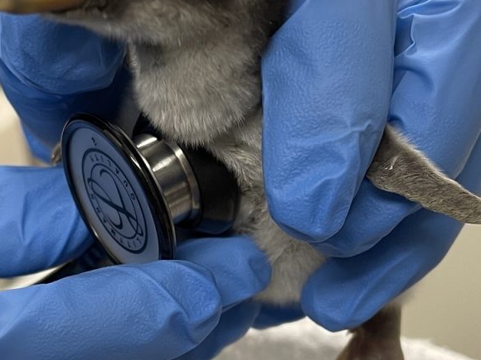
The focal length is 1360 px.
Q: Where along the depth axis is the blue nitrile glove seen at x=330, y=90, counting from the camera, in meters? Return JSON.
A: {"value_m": 0.347}
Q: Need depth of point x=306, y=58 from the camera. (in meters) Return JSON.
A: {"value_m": 0.353}
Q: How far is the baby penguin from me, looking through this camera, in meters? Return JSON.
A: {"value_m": 0.357}
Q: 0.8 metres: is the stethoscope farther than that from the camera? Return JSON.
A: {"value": false}
